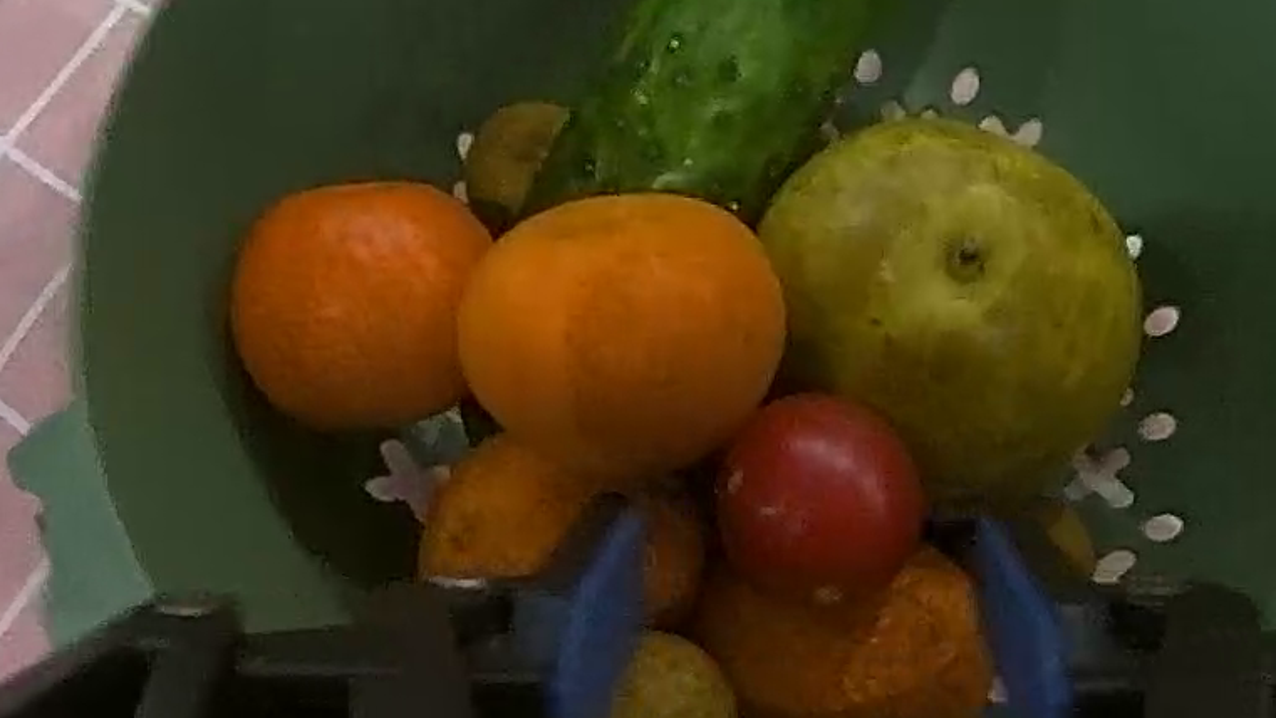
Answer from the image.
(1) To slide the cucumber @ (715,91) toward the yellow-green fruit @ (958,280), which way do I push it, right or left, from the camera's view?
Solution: right
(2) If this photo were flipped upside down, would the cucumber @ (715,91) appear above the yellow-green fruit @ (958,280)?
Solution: no
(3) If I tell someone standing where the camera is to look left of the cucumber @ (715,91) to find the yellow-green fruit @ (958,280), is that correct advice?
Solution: no
